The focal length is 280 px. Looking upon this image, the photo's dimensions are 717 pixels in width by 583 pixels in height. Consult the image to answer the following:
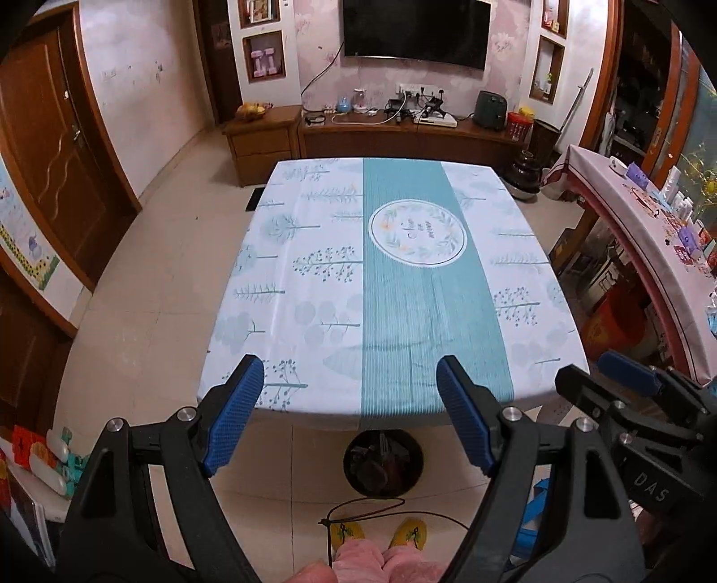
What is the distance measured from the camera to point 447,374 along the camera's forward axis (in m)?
0.103

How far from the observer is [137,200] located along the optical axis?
1.669m

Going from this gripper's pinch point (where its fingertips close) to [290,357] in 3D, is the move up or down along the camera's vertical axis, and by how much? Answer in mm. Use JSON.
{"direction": "down", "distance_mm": 72}

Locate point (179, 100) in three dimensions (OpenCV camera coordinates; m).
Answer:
(-1.844, -1.921, 1.988)

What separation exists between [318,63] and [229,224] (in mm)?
1330

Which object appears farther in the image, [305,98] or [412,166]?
[305,98]

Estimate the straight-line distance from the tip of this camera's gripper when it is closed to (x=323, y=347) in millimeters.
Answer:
265

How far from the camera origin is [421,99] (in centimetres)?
167.2

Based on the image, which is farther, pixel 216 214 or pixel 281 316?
pixel 216 214

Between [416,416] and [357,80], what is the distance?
211.8 cm

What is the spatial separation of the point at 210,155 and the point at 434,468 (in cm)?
281.7

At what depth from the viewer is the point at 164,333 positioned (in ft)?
3.481

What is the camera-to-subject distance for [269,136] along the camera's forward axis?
4.930 ft

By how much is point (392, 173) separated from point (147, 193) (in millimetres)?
2278

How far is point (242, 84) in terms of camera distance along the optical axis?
1.488 metres

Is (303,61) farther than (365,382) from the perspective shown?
Yes

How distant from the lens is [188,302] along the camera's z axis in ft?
3.830

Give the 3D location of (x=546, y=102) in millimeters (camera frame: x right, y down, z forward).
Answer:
(1665, -1556, 1547)

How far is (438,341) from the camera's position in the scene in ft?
1.267

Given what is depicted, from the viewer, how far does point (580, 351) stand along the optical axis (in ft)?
1.164

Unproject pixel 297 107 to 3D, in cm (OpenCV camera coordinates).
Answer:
(-39.0, -122.0, 161.1)

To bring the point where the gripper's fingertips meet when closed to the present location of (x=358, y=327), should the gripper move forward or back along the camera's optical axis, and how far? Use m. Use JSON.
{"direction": "forward", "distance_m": 0.274}

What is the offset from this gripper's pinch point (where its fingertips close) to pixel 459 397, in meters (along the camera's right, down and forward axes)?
(0.039, 0.007, -0.042)

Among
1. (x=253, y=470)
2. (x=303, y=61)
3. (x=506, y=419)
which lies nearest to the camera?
(x=506, y=419)

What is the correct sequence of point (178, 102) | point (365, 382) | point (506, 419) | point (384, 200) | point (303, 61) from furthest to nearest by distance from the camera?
point (178, 102) → point (303, 61) → point (384, 200) → point (365, 382) → point (506, 419)

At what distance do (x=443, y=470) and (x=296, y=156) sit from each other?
6.113 ft

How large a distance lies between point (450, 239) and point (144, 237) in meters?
1.948
